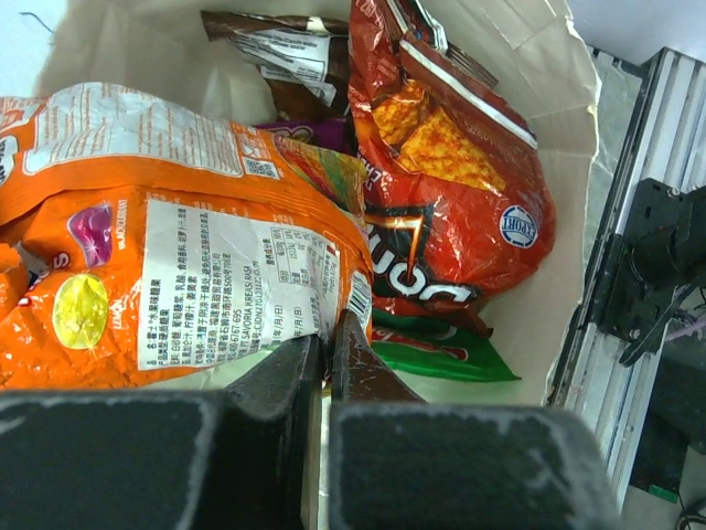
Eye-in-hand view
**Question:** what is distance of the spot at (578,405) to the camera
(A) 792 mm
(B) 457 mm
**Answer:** (B)

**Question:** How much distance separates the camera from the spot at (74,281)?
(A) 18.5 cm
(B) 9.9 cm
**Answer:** (B)

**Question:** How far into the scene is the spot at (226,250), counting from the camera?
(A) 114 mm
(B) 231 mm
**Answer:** (A)

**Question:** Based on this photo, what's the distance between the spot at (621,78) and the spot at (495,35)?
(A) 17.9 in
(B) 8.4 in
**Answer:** (A)

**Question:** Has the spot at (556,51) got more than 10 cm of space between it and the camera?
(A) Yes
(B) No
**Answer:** (A)

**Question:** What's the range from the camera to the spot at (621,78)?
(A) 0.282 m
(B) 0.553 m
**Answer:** (B)

